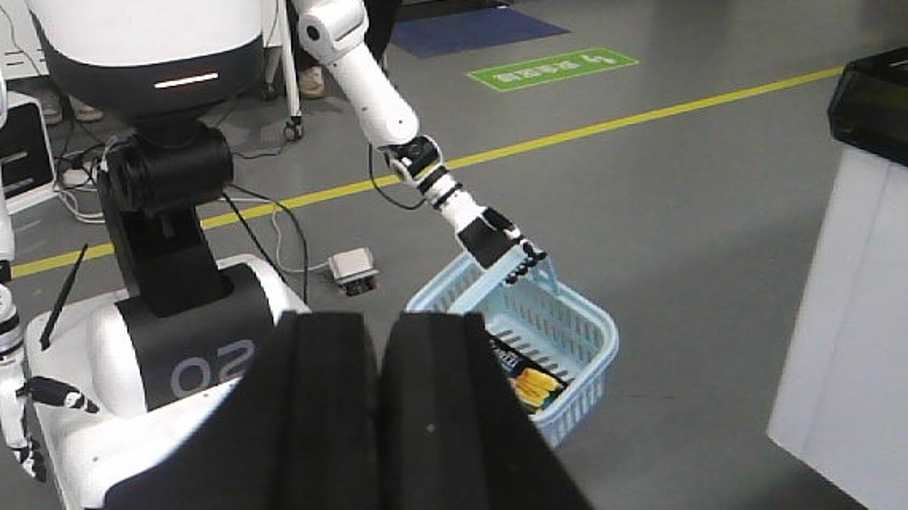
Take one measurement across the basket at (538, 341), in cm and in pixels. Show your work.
Physical size ≈ 31.1 cm
Edges: (454, 261), (599, 399)
Apparent size = √((599 − 454)² + (399 − 261)²) = 200 px
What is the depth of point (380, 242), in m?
2.198
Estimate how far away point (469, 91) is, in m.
3.417
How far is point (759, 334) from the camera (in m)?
1.799
